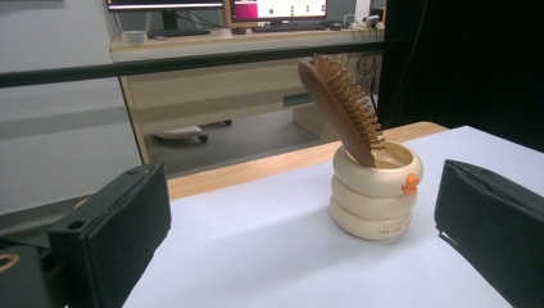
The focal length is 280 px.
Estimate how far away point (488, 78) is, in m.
1.296
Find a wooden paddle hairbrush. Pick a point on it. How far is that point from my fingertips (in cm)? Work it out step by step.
Where the fingertips would meet: at (298, 170), depth: about 11.2 cm
Wooden paddle hairbrush: at (336, 95), depth: about 25.4 cm
Ahead = object depth - fingertip depth = 25.4 - 11.2 = 14.2 cm
Right of the fingertips: about 4.9 cm
Down from the fingertips: about -6.0 cm
Total distance = sqrt(ahead^2 + right^2 + down^2) = sqrt(14.2^2 + 4.9^2 + (-6.0)^2) = 16.2 cm
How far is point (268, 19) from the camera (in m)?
1.675
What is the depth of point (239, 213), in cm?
38.8
